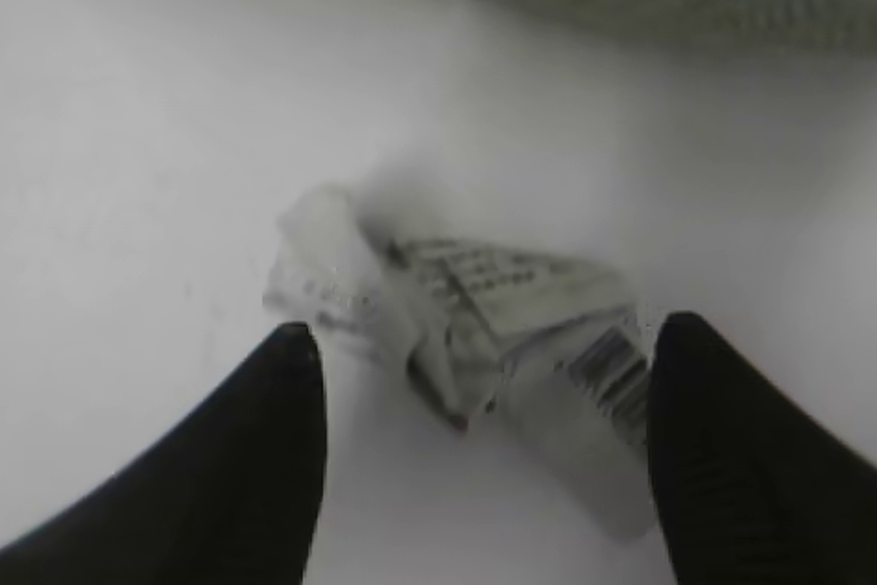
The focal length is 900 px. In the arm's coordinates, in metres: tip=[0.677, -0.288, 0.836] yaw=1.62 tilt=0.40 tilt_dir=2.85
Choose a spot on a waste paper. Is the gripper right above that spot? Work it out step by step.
Waste paper: pixel (462, 312)
Going straight down, the gripper lands at: (464, 349)
Offset right in the image: about 0.000 m
Offset up in the image: about 0.006 m
Image right, in the arm's axes = (cos(yaw), sin(yaw)) = (cos(1.62), sin(1.62)) = (-0.049, 0.999)
Image up, in the arm's axes = (-sin(yaw), cos(yaw)) = (-0.999, -0.049)
Move = offset right * image right + offset up * image up = 0.000 * (-0.049, 0.999) + 0.006 * (-0.999, -0.049) = (-0.006, 0.000) m
Target = tip + move = (0.677, -0.288) + (-0.006, 0.000) = (0.671, -0.288) m
Distance to move = sqrt((-0.006)^2 + 0.000^2) = 0.006 m
Lined up (within 0.02 m)? 0.006 < 0.02, so yes
